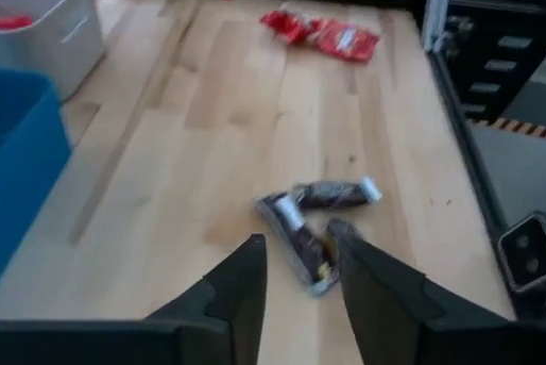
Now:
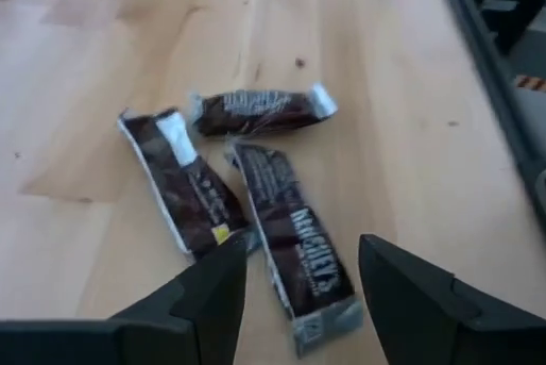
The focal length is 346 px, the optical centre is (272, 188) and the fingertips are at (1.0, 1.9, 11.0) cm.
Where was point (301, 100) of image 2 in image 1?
[358, 189]
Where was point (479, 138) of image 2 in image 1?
[465, 212]
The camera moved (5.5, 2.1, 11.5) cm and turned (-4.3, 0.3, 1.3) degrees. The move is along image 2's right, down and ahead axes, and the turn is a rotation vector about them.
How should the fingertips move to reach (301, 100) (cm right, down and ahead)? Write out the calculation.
Same point in image 1: (358, 189)
Lens distortion: small
Corrected for the turn = (358, 189) rotated by (4.3, -0.3, -1.3) degrees = (356, 161)
Shift in y = 161 − 100 = 61 px
Pixels from centre = 161 − 188 = -27 px
Depth = (focal length × move down − pixels from centre × move ahead) / shift = (346 × 2.1 − (-27) × 11.5) / 61 = (726.6 − (-310.5)) / 61 = 1037.1 / 61 = 17.0 cm
Right of the camera = (x − centre x) × depth / focal length = (301 − 272) × 17.0 / 346 = 1.4 cm
Down from the camera = (y − centre y) × depth / focal length = (100 − 188) × 17.0 / 346 = -4.3 cm
Offset = (right, down, depth) − fingertips = (1.4, -4.3, 17.0) − (1.0, 1.9, 11.0) = (0.4, -6.2, 6.0) cm
Would the fingertips close on that exact spot? no
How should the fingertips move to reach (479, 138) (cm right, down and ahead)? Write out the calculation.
Same point in image 1: (465, 212)
Lens distortion: small
Corrected for the turn = (465, 212) rotated by (4.3, -0.3, -1.3) degrees = (462, 182)
Shift in y = 182 − 138 = 44 px
Pixels from centre = 182 − 188 = -6 px
Depth = (focal length × move down − pixels from centre × move ahead) / shift = (346 × 2.1 − (-6) × 11.5) / 44 = (726.6 − (-69)) / 44 = 795.6 / 44 = 18.1 cm
Right of the camera ≈ 11.0 cm
Down from the camera ≈ -2.6 cm
Offset = (right, down, depth) − fingertips = (11.0, -2.6, 18.1) − (1.0, 1.9, 11.0) = (10.0, -4.5, 7.1) cm
Would the fingertips close on that exact spot? no
